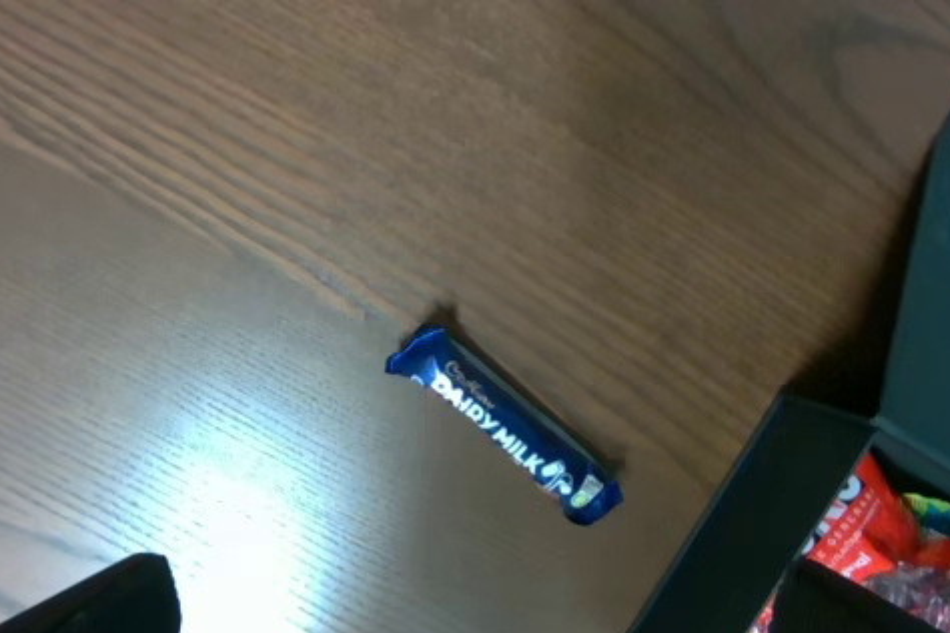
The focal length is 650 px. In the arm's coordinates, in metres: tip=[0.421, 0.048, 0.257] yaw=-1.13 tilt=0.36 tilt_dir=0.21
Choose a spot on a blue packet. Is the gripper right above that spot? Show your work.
Blue packet: pixel (435, 361)
Spot straight below the gripper: (426, 376)
Error right in the image ≈ 0.005 m
Error up in the image ≈ 0.008 m
Image right, in the arm's axes = (cos(yaw), sin(yaw)) = (cos(-1.13), sin(-1.13)) = (0.427, -0.904)
Image up, in the arm's axes = (-sin(yaw), cos(yaw)) = (0.904, 0.427)
Move = error right * image right + error up * image up = 0.005 * (0.427, -0.904) + 0.008 * (0.904, 0.427) = (0.009, -0.001) m
Target = tip + move = (0.421, 0.048) + (0.009, -0.001) = (0.430, 0.047) m
Length of the move = sqrt(0.009^2 + (-0.001)^2) = 0.009 m
Lined up (within 0.02 m)? 0.009 < 0.02, so yes
